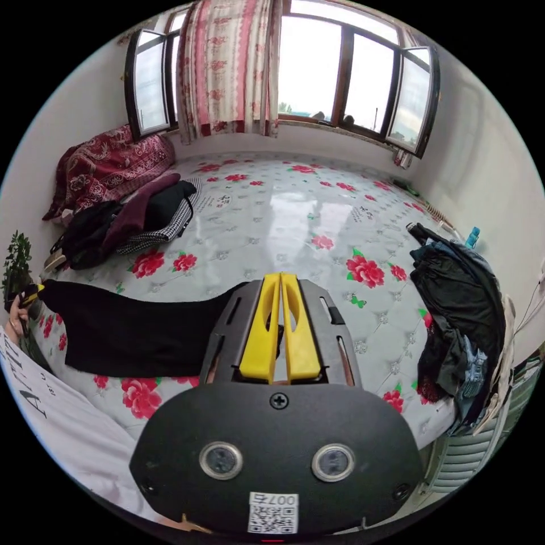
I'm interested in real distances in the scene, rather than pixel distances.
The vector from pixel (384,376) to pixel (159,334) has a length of 24.9in.
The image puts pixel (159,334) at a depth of 14.2in.
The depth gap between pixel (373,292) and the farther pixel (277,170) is 26.0in.
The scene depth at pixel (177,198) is 24.9in.
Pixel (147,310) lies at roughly 15.4in from the camera.
